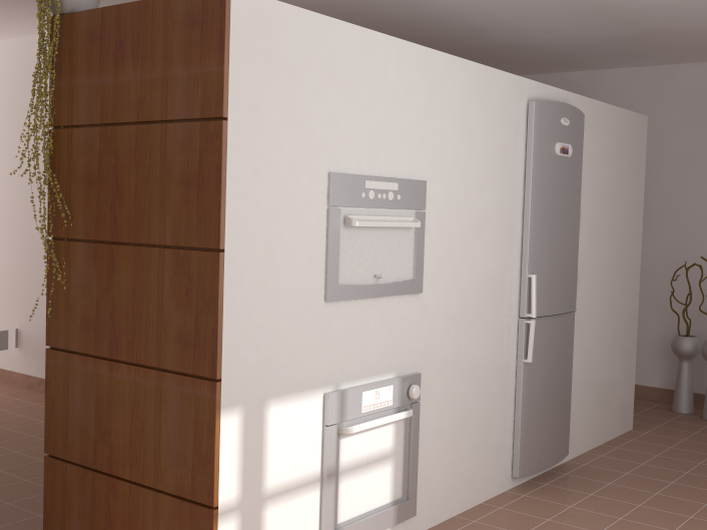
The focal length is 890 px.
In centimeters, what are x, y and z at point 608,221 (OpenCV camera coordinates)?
(149, -25, 516)

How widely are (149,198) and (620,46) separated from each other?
407 cm

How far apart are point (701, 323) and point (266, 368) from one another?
4.50 metres

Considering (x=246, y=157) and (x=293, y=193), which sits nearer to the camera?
(x=246, y=157)

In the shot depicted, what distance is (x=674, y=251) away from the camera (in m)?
6.53

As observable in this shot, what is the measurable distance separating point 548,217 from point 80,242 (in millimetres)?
2294

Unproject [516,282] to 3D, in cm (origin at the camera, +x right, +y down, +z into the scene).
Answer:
(79, 8, 428)

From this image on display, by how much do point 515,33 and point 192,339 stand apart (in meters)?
3.62

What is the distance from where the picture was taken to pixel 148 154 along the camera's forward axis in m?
2.90

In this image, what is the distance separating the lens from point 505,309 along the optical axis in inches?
166

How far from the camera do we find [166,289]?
2.86 meters

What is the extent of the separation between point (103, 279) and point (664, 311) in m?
4.75

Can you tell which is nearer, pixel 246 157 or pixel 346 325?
pixel 246 157

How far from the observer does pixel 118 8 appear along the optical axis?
2.98 metres

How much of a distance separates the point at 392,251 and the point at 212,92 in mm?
1031

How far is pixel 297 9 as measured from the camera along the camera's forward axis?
292cm

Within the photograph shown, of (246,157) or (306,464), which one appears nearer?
(246,157)

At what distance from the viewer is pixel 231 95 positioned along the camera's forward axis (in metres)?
2.71

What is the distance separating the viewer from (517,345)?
4.33 m

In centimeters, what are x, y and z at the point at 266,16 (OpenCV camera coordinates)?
(-27, -79, 281)

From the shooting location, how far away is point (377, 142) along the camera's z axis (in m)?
3.32

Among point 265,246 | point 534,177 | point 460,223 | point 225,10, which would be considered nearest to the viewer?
point 225,10

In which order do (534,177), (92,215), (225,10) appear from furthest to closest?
(534,177)
(92,215)
(225,10)
